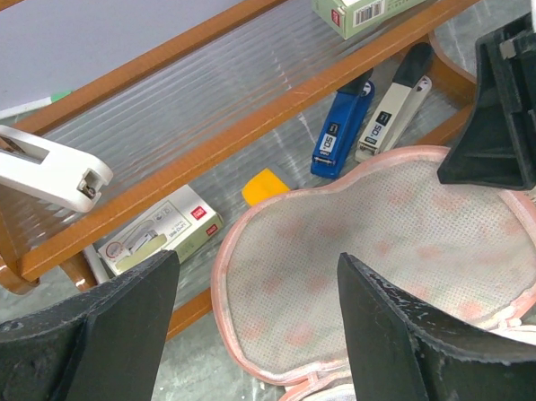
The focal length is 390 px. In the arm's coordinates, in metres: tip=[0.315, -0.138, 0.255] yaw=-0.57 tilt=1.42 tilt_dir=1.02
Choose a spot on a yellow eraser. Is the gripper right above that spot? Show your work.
Yellow eraser: pixel (267, 186)
Spot straight below the gripper: (293, 367)
Gap right in the picture: about -0.023 m
Gap up in the picture: about 0.177 m
Picture right, in the arm's axes = (cos(yaw), sin(yaw)) = (cos(-0.57), sin(-0.57)) = (0.842, -0.540)
Picture up, in the arm's axes = (-sin(yaw), cos(yaw)) = (0.540, 0.842)
Move = gap right * picture right + gap up * picture up = -0.023 * (0.842, -0.540) + 0.177 * (0.540, 0.842) = (0.076, 0.161) m
Goal = tip + move = (0.315, -0.138) + (0.076, 0.161) = (0.391, 0.023) m
Length of the move = sqrt(0.076^2 + 0.161^2) = 0.178 m
Lined up (within 0.02 m)? 0.178 >= 0.02, so no
